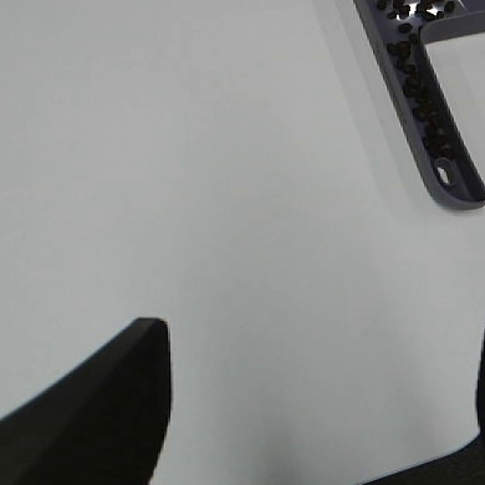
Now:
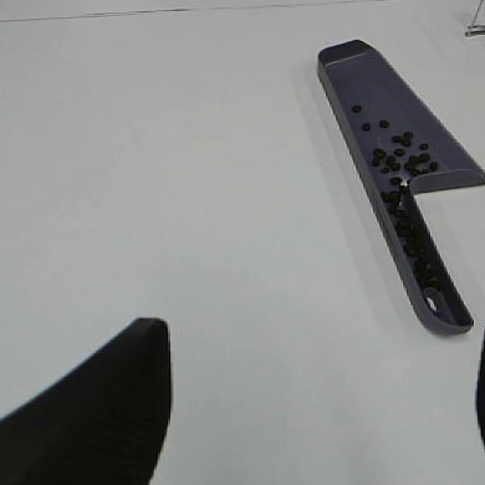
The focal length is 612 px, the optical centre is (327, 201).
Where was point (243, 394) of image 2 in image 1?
[238, 280]
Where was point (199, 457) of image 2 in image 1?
[195, 346]
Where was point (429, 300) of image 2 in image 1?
[440, 171]
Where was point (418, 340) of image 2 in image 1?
[427, 214]
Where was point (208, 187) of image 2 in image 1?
[186, 43]
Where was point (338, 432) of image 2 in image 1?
[341, 316]
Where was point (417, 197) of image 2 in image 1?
[429, 46]
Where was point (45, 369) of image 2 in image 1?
[24, 261]
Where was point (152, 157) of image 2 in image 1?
[118, 8]
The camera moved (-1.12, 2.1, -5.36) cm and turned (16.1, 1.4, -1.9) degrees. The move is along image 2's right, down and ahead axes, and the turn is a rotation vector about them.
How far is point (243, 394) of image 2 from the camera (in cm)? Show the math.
In image 1: (238, 280)
Lens distortion: small
Without the rotation = (238, 280) rotated by (-16.1, -1.4, 1.9) degrees = (209, 464)
Parallax in y = 464 - 394 = 70 px
Pixels from centre = 464 - 201 = 263 px
Depth = (focal length · move down - pixels from centre · move ahead) / parallax = (612 · 2.1 - 263 · (-5.36)) / 70 = (1285.2 - (-1409.68)) / 70 = 2694.88 / 70 = 38.5 cm
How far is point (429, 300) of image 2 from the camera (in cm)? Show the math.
In image 1: (440, 171)
Lens distortion: small
Without the rotation = (440, 171) rotated by (-16.1, -1.4, 1.9) degrees = (425, 349)
Parallax in y = 349 - 300 = 49 px
Pixels from centre = 349 - 201 = 148 px
Depth = (focal length · move down - pixels from centre · move ahead) / parallax = (612 · 2.1 - 148 · (-5.36)) / 49 = (1285.2 - (-793.28)) / 49 = 2078.48 / 49 = 42.4 cm
